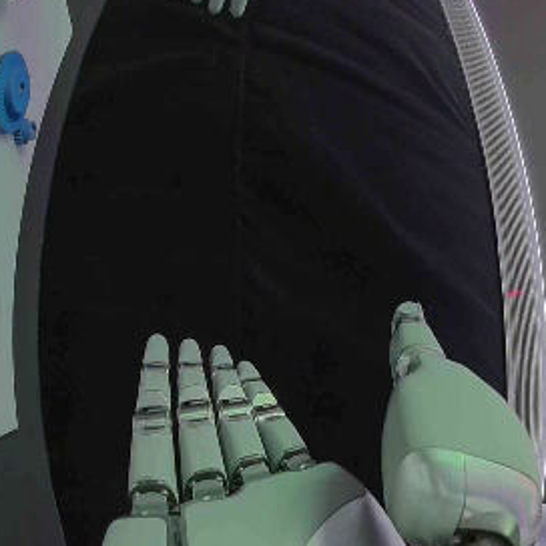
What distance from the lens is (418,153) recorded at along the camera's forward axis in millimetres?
981

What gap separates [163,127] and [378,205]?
0.680 m

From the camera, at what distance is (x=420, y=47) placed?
1190 mm

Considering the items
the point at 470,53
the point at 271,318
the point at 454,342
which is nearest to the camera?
the point at 271,318

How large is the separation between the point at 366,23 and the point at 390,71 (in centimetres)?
25.1

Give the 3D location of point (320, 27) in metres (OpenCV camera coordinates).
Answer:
(0.158, -0.812, 0.946)

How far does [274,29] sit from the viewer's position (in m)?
0.864

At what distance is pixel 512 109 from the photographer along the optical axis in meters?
1.098

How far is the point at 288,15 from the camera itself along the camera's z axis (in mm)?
905

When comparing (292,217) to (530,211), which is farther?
(530,211)

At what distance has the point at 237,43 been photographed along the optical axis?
31.56 inches

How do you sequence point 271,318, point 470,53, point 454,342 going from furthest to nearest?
point 470,53, point 454,342, point 271,318

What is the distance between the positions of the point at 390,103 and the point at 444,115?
0.412 m

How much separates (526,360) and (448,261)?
2.099 ft

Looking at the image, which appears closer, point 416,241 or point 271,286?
point 271,286

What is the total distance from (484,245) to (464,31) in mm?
1367

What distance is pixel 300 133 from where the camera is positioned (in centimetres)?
80.8

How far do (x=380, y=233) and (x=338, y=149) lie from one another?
262 millimetres

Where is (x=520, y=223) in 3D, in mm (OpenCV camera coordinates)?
(1254, -245, 1011)

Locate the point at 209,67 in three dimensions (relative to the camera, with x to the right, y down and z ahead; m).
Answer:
(-0.206, -0.502, 0.749)

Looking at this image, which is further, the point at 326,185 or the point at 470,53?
the point at 470,53

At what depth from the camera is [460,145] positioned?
3.674 ft

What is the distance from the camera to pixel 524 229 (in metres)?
0.996
